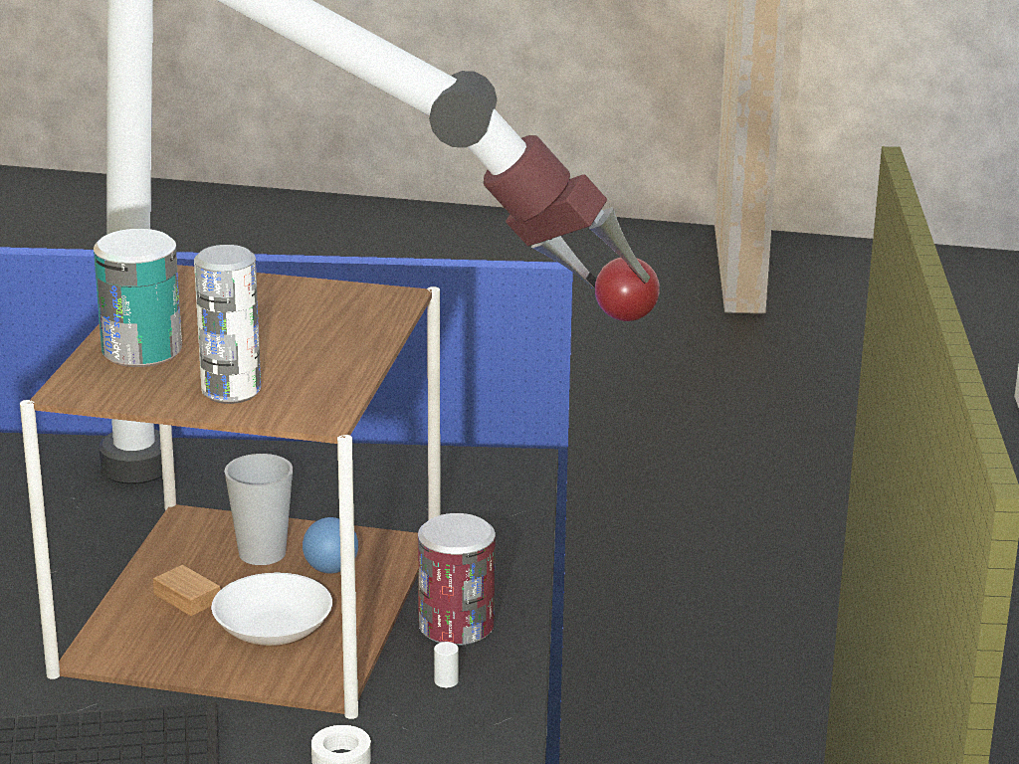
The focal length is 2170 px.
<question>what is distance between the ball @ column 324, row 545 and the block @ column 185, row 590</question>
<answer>14 cm</answer>
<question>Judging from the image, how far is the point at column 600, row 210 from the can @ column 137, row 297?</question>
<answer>49 cm</answer>
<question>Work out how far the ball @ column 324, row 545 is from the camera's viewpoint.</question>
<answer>217 cm</answer>
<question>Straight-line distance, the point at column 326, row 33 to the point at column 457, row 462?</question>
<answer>55 cm</answer>
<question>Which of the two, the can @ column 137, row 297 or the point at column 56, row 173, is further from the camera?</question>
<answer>the point at column 56, row 173</answer>
